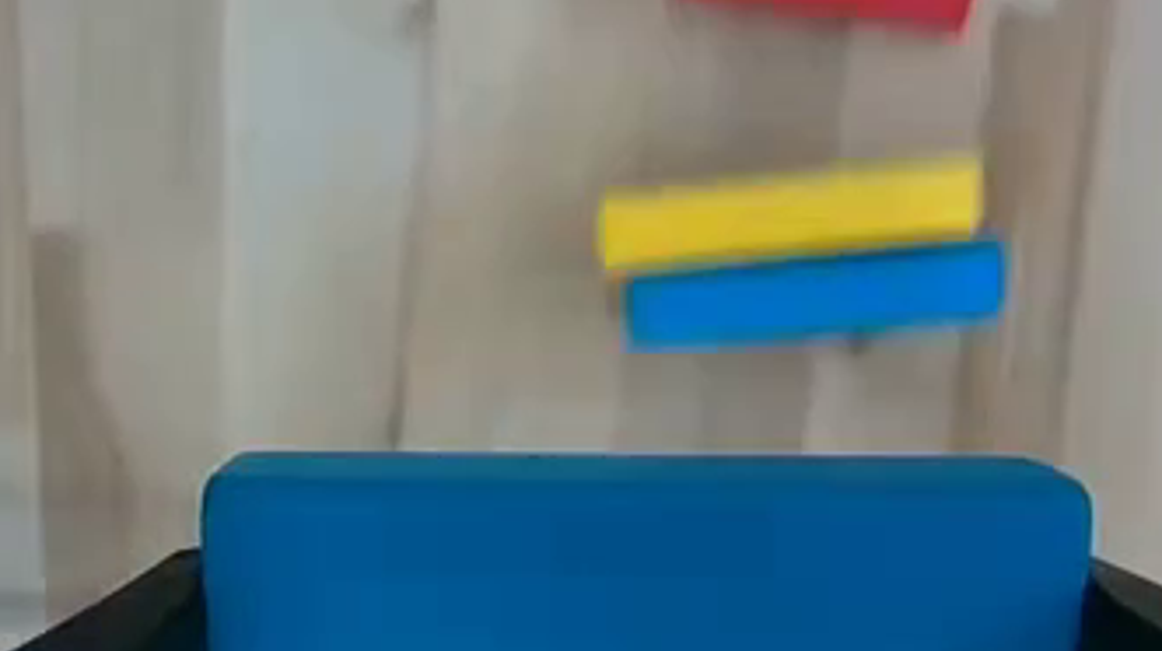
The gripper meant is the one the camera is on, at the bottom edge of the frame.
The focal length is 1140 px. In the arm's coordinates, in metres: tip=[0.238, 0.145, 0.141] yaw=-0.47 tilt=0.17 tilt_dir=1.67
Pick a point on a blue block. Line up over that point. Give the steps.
Blue block: at (645, 607)
Where the gripper would land: (656, 607)
Gap right in the image ≈ -0.001 m
Gap up in the image ≈ 0.005 m
Image right, in the arm's axes = (cos(yaw), sin(yaw)) = (cos(-0.47), sin(-0.47)) = (0.892, -0.453)
Image up, in the arm's axes = (-sin(yaw), cos(yaw)) = (0.453, 0.892)
Move = gap right × image right + gap up × image up = -0.001 × (0.892, -0.453) + 0.005 × (0.453, 0.892) = (0.001, 0.005) m
New position = tip + move = (0.238, 0.145) + (0.001, 0.005) = (0.239, 0.150) m
Length of the move = √(0.001² + 0.005²) = 0.005 m
Lined up already (within 0.02 m)? 0.005 < 0.02, so yes
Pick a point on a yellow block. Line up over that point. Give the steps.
Yellow block: at (792, 211)
Where the gripper would land: (656, 607)
Gap right in the image ≈ 0.026 m
Gap up in the image ≈ 0.032 m
Image right, in the arm's axes = (cos(yaw), sin(yaw)) = (cos(-0.47), sin(-0.47)) = (0.892, -0.453)
Image up, in the arm's axes = (-sin(yaw), cos(yaw)) = (0.453, 0.892)
Move = gap right × image right + gap up × image up = 0.026 × (0.892, -0.453) + 0.032 × (0.453, 0.892) = (0.038, 0.017) m
New position = tip + move = (0.238, 0.145) + (0.038, 0.017) = (0.276, 0.162) m
Length of the move = √(0.038² + 0.017²) = 0.042 m
Lined up already (within 0.02 m)? 0.042 ≥ 0.02, so no
